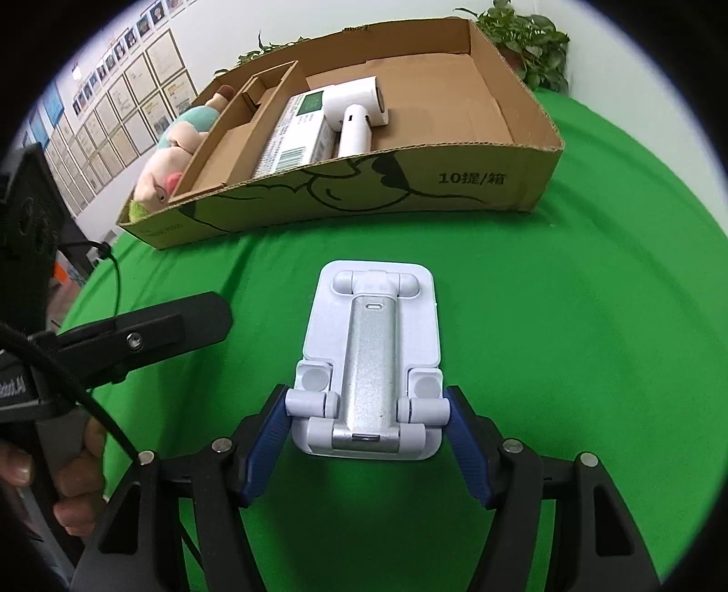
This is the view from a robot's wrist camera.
I want the one farther from the camera, the surface at (389, 113) or the surface at (439, 479). Answer: The surface at (389, 113)
Please tell me whether the surface at (539, 190) or the surface at (193, 242) is farther from the camera. Answer: The surface at (193, 242)
How far away from the viewer does the surface at (204, 473) sit? Answer in cm. Answer: 5.9 centimetres
Tell me the distance between the camera and the surface at (549, 159). Answer in cm. Answer: 12.0 centimetres
Please tell me the depth of the surface at (537, 218) as seen from the camera. Answer in cm. Answer: 17.7 centimetres
